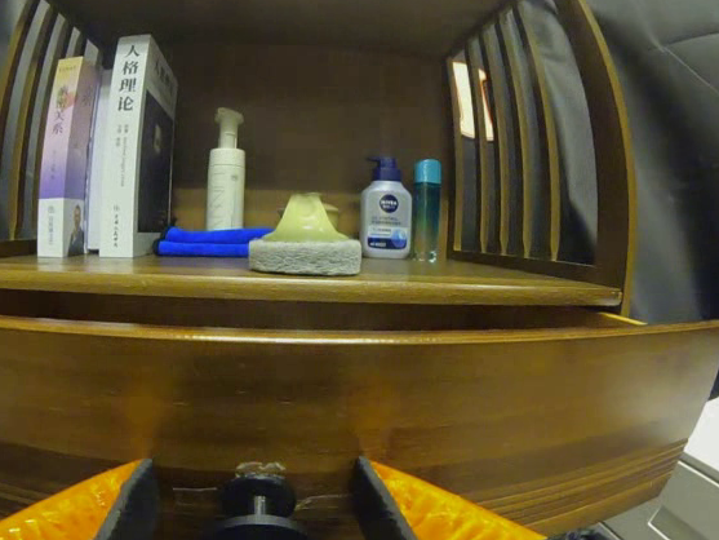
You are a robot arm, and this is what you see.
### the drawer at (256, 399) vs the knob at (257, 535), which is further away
drawer

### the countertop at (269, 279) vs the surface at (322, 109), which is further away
surface at (322, 109)

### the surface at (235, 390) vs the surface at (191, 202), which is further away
surface at (191, 202)

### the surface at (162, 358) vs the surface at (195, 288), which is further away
surface at (195, 288)

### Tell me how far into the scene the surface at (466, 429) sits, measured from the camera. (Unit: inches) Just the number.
5.9

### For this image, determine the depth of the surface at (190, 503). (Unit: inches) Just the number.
5.0

